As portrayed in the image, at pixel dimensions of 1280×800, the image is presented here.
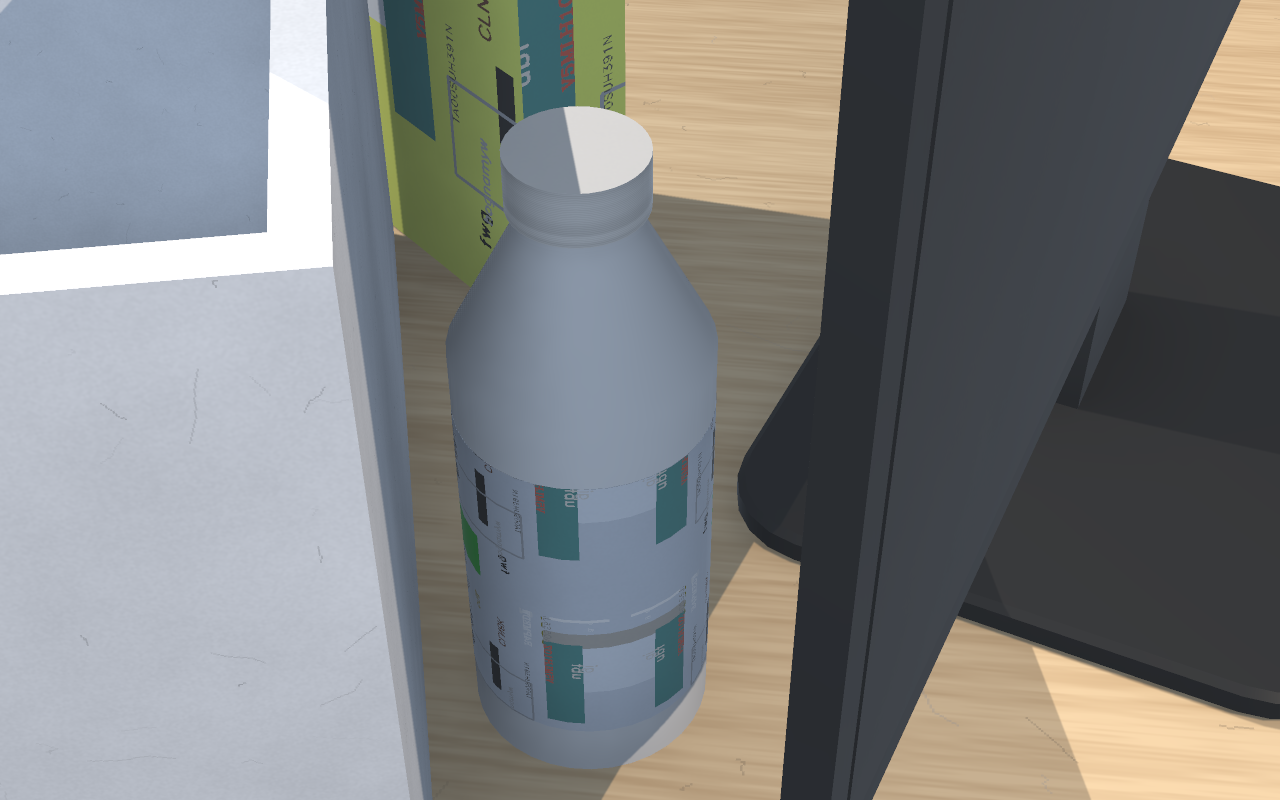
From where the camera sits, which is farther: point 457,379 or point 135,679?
point 457,379

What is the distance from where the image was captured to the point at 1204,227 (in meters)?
0.589

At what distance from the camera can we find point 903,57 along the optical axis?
188mm

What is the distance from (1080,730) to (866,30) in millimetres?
304

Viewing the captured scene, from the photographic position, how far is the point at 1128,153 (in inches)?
14.64

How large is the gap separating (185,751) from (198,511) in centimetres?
5.5

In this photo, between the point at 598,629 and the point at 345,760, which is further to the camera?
the point at 598,629

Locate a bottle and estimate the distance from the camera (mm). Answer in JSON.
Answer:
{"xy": [584, 452], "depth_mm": 373}

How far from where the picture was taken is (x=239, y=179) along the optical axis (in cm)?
57.1

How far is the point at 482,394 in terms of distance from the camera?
1.230ft

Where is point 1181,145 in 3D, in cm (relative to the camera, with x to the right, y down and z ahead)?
(19.0, -8.9, 64.1)

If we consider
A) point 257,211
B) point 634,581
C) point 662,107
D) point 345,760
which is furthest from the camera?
point 662,107

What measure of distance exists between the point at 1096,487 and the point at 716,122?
217 mm

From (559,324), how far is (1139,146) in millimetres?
129

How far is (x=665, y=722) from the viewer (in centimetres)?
44.4

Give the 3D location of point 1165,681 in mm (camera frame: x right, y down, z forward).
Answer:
(132, 71, 460)

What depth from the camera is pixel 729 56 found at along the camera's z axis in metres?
0.684

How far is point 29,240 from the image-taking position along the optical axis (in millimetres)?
576
